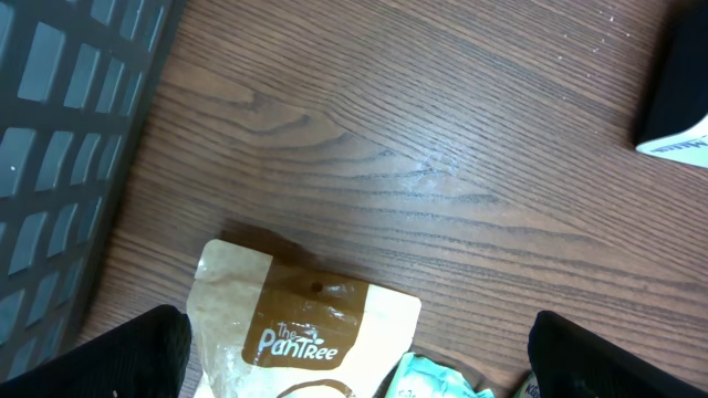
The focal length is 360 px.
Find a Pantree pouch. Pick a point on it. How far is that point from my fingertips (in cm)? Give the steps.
Where the fingertips would meet: pixel (352, 326), depth: about 9.5 cm
Pantree pouch: pixel (303, 331), depth: about 22.8 cm
Forward = object depth - fingertip depth = 22.8 - 9.5 = 13.3 cm
Right of the fingertips: about -3.2 cm
Down from the fingertips: about 5.0 cm
Total distance = sqrt(forward^2 + right^2 + down^2) = sqrt(13.3^2 + (-3.2)^2 + 5.0^2) = 14.6 cm
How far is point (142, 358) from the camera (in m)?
0.079
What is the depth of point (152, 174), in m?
0.243
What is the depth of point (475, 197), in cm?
25.9
